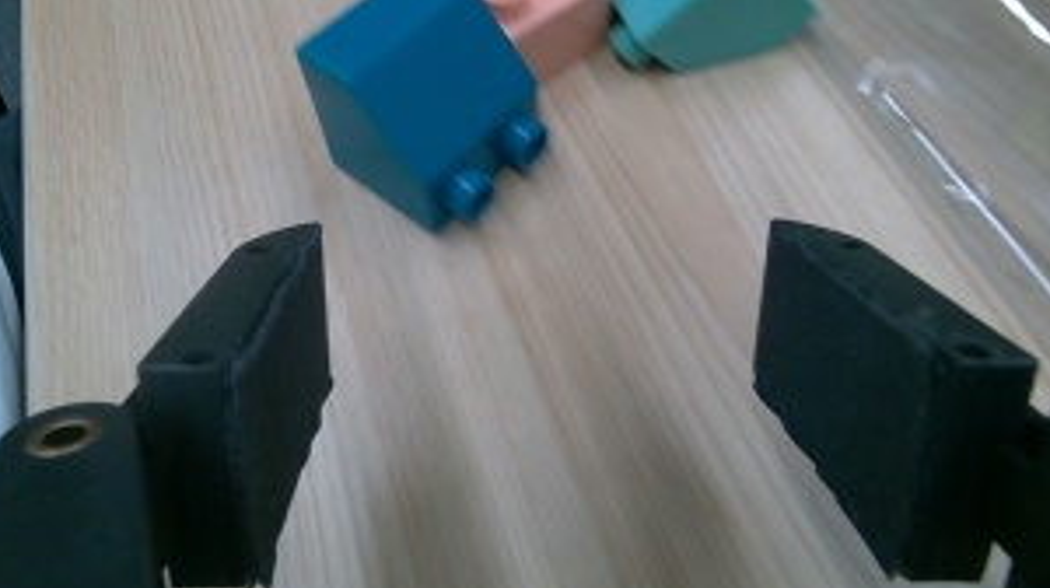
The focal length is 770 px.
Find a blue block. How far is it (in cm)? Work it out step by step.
Location: (421, 78)
Opposite edges: (353, 5), (492, 194)
Apparent span = √((492 - 353)² + (194 - 5)²) = 235 px
Physical span ≈ 4.1 cm
Depth = focal length · physical span / apparent span = 770 · 4.1 / 235 = 13.4 cm
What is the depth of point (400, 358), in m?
0.131
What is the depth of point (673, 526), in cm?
11.3
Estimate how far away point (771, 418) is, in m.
0.122
